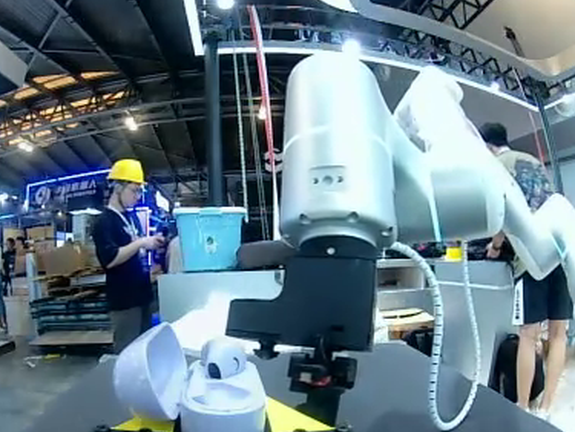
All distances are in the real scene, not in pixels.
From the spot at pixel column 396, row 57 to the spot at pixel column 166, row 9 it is 115.6 inches.
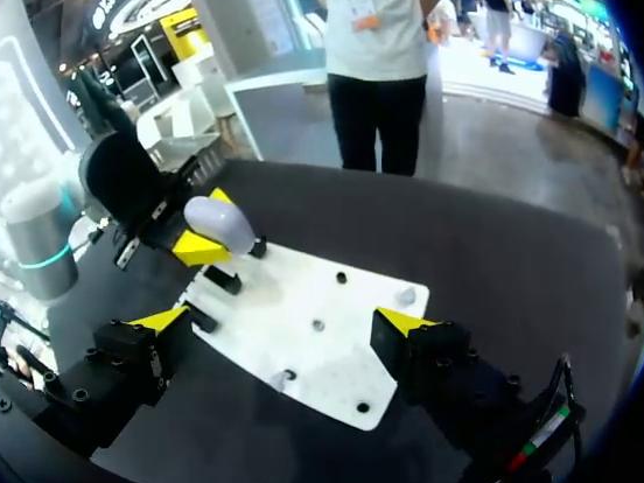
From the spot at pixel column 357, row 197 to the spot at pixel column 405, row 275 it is 5.7 inches.
